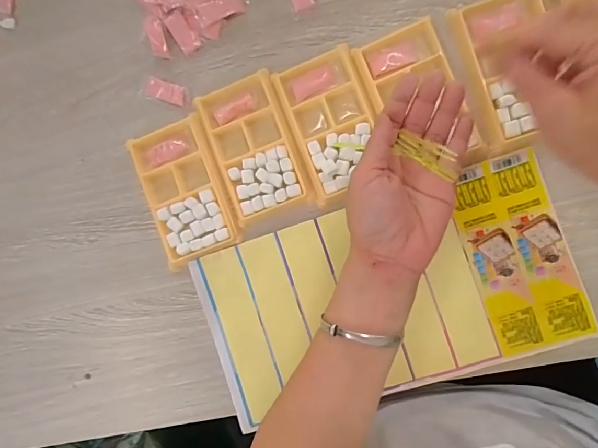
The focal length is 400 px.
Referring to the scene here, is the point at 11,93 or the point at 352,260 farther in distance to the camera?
the point at 11,93

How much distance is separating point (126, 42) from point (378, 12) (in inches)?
10.18

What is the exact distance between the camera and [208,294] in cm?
38.9

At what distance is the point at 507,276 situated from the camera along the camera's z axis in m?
0.357

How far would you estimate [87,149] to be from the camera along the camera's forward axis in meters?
0.426

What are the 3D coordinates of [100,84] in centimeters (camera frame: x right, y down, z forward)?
(-21.0, -14.7, 42.2)

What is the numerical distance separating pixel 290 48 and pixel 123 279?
28.7 centimetres

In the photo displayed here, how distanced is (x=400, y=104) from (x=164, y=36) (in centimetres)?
25.6

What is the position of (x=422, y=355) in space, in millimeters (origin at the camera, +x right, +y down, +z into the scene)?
(112, 119, 362)

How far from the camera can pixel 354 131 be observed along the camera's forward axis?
1.217 feet

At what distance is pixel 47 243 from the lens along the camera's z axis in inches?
16.43

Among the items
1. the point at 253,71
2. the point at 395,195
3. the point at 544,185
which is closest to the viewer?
the point at 395,195

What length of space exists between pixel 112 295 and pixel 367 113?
1.031 feet

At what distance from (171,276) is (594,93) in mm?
360

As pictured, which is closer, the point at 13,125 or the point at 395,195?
the point at 395,195

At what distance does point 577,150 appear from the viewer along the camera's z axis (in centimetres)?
23.2

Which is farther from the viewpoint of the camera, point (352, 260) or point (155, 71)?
point (155, 71)

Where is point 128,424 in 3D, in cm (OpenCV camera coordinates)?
(-17.1, 20.1, 40.1)

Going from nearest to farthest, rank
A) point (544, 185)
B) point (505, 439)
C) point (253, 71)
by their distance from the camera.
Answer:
point (505, 439), point (544, 185), point (253, 71)

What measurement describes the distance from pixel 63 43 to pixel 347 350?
16.97 inches

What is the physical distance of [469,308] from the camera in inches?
14.17

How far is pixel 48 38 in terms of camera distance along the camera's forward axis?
0.433 metres

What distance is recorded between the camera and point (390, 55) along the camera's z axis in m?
0.375
